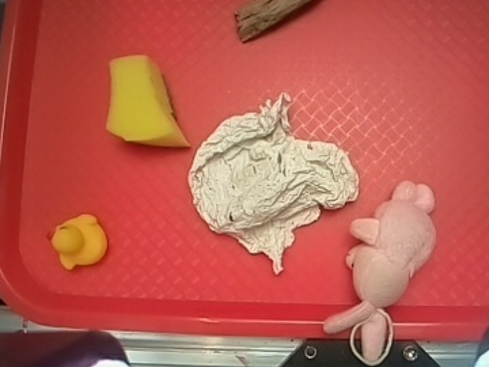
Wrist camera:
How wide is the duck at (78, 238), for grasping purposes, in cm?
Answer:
3.1 cm.
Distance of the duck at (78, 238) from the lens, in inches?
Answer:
11.1 in.
